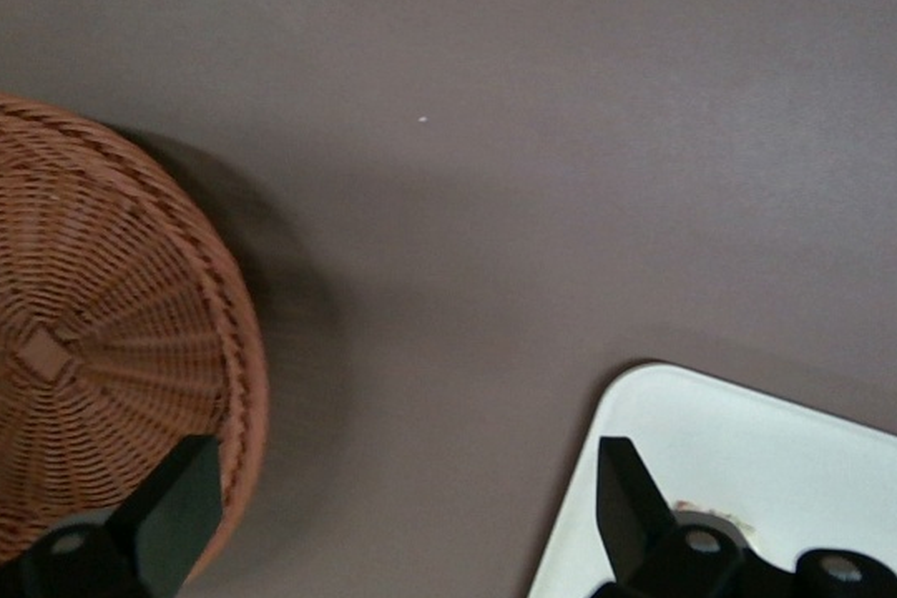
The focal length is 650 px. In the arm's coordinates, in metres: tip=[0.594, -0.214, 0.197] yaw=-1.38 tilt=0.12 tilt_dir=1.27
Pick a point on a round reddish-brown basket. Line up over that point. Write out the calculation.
Round reddish-brown basket: pixel (93, 336)
Where the gripper would land: (476, 293)
Offset right in the picture ≈ -0.218 m
Offset up in the picture ≈ -0.024 m
Picture right, in the arm's axes = (cos(yaw), sin(yaw)) = (cos(-1.38), sin(-1.38)) = (0.190, -0.982)
Picture up, in the arm's axes = (-sin(yaw), cos(yaw)) = (0.982, 0.190)
Move = offset right × picture right + offset up × picture up = -0.218 × (0.190, -0.982) + (-0.024) × (0.982, 0.190) = (-0.065, 0.210) m
Goal = tip + move = (0.594, -0.214) + (-0.065, 0.210) = (0.529, -0.004) m
Length of the move = √((-0.065)² + 0.210²) = 0.220 m
Lined up already (within 0.02 m)? 0.220 ≥ 0.02, so no
